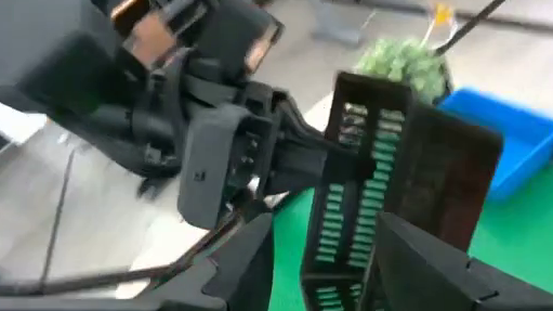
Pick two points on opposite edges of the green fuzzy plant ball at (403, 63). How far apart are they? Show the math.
Real size ≈ 12.6 cm
Edges: (369, 48), (444, 81)
Apparent size = √((444 - 369)² + (81 - 48)²) = 82 px
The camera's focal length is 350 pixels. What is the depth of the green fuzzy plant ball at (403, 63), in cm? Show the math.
Depth = focal length · real size / apparent size = 350 · 12.6 / 82 = 53.8 cm
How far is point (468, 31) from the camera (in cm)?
201.7
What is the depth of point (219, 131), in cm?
15.0
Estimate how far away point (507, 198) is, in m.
0.441
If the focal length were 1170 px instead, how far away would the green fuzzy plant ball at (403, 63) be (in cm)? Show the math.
Depth = focal length · real size / apparent size = 1170 · 12.6 / 82 = 179.8 cm
